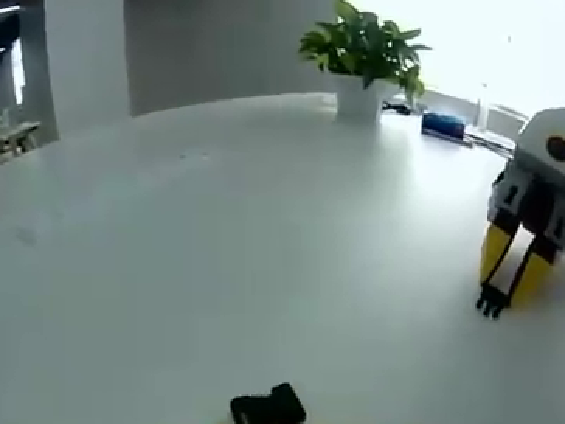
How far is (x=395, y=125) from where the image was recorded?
94.7 centimetres

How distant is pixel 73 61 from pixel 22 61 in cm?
75.9

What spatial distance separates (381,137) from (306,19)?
7.097ft

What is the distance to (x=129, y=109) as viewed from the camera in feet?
9.474

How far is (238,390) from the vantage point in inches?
5.48

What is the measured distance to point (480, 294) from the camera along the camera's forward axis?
8.66 inches

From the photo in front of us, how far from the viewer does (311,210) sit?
32.8 centimetres

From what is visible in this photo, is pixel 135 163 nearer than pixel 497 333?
No

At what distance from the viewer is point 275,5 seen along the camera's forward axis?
95.14 inches

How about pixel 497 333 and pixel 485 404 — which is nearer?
pixel 485 404

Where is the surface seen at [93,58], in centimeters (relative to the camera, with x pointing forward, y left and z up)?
(238.8, 159.1, 149.7)

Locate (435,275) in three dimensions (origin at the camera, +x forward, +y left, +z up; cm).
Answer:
(24.0, -12.3, -4.5)

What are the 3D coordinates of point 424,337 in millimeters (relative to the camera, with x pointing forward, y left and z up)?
(179, -90, -72)

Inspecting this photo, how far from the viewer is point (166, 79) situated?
325.4 cm

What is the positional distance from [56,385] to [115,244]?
0.484ft

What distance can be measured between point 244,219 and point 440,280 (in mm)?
178

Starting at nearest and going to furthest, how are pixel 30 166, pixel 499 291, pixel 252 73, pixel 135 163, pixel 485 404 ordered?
1. pixel 485 404
2. pixel 499 291
3. pixel 135 163
4. pixel 30 166
5. pixel 252 73

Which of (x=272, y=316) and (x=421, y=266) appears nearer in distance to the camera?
(x=272, y=316)

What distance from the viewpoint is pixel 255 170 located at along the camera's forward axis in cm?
43.7

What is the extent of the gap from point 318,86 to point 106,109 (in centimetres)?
189.2

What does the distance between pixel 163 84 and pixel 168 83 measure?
2.91 inches

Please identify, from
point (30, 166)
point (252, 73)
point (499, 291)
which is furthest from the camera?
point (252, 73)

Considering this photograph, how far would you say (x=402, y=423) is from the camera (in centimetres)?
12.6
